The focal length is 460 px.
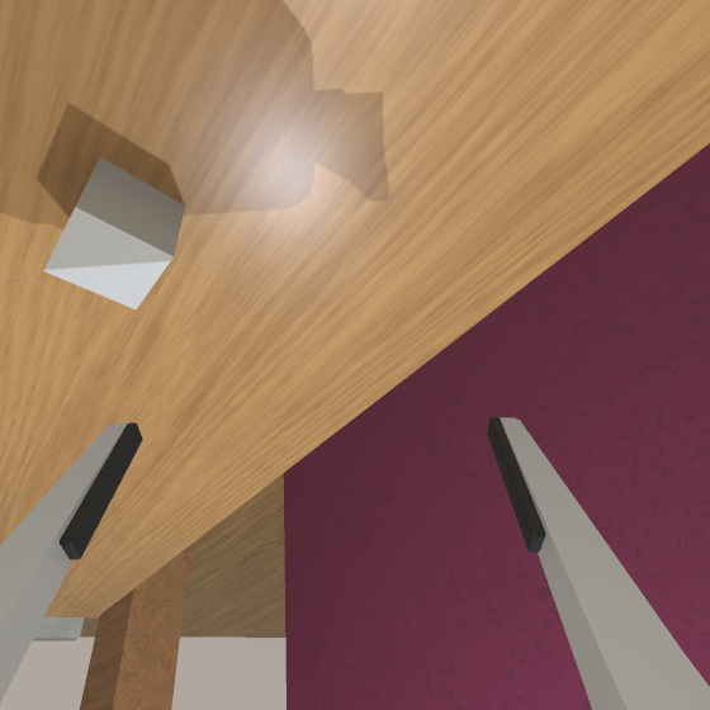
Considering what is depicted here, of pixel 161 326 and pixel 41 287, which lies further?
pixel 161 326

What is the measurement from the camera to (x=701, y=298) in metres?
0.480

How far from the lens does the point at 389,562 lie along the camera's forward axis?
0.699 metres

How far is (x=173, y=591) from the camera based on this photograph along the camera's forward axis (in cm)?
226.7

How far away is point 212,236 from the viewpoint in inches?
7.91

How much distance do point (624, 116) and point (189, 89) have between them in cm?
16.4

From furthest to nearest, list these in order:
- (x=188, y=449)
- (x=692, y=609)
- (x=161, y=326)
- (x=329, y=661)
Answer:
(x=329, y=661), (x=692, y=609), (x=188, y=449), (x=161, y=326)

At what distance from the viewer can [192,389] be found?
283mm

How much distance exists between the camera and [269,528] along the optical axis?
2.310 meters

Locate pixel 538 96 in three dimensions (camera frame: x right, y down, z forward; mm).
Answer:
(68, -96, 171)

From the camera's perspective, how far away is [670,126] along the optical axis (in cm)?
18.5

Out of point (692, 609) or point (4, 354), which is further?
point (692, 609)

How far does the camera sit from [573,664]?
0.460 m

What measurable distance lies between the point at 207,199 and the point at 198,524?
0.355 m

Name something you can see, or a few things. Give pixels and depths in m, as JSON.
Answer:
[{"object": "block", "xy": [117, 236], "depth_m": 0.158}]

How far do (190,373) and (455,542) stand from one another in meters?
0.482

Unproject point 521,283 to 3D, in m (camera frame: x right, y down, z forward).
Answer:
(0.089, -0.038, 0.244)

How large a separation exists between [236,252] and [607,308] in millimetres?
503
